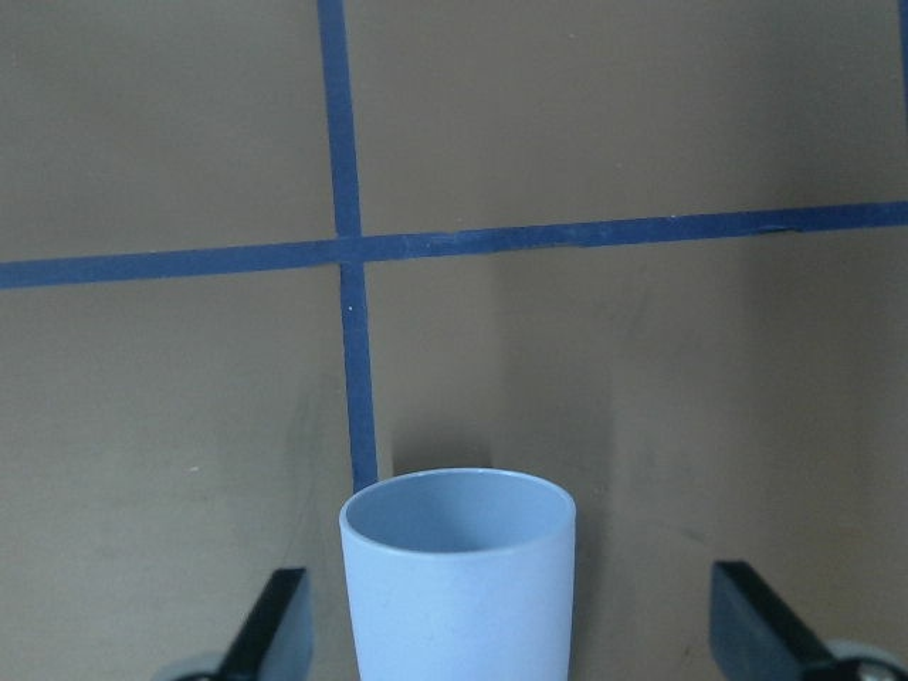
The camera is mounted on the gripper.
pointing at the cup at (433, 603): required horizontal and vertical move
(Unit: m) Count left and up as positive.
0.019, -0.016

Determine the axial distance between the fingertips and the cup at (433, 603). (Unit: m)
0.018

